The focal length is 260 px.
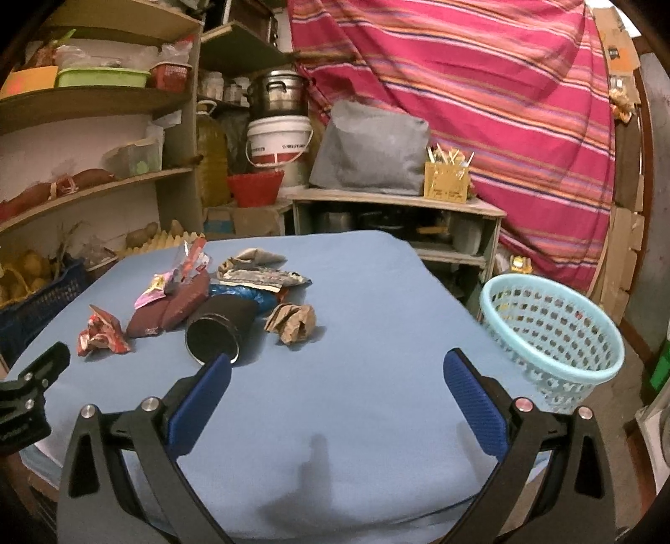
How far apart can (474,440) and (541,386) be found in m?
0.129

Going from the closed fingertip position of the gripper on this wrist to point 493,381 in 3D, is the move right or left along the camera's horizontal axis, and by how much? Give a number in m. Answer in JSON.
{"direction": "right", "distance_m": 0.056}

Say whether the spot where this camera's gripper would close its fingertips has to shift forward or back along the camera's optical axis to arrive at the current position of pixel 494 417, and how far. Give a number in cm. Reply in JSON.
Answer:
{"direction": "back", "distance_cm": 6.9}

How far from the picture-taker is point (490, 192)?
1008 mm

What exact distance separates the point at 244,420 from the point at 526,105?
4.964ft

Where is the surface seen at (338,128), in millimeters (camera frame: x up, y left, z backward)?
(561, -8, -873)

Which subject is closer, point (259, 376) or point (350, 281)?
point (259, 376)

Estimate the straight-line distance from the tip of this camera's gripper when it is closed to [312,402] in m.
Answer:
0.098

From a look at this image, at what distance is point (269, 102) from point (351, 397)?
3.753ft

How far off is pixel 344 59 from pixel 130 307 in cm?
134.1

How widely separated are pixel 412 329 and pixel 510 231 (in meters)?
1.167

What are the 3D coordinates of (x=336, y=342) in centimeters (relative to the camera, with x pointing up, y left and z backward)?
(-7.2, 0.0, -26.7)

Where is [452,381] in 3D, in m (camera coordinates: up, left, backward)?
(-0.046, -0.050, -0.095)

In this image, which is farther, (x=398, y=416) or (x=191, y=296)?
(x=191, y=296)

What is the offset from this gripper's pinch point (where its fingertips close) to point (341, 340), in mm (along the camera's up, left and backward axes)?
(-34, -5, -142)

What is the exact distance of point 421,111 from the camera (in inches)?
37.80

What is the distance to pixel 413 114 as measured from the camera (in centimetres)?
98.3

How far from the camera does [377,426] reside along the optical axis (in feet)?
0.564

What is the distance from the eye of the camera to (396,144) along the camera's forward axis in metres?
0.818

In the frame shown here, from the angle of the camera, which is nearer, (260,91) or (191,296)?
(191,296)

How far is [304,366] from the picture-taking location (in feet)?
0.768

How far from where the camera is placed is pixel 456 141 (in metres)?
0.958

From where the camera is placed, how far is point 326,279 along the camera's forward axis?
0.407m

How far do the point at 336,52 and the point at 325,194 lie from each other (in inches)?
32.76

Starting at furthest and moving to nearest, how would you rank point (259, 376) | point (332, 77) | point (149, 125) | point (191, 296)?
point (332, 77)
point (149, 125)
point (191, 296)
point (259, 376)

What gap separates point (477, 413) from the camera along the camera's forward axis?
0.071 m

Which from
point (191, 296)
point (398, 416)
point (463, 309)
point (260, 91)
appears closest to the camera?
point (398, 416)
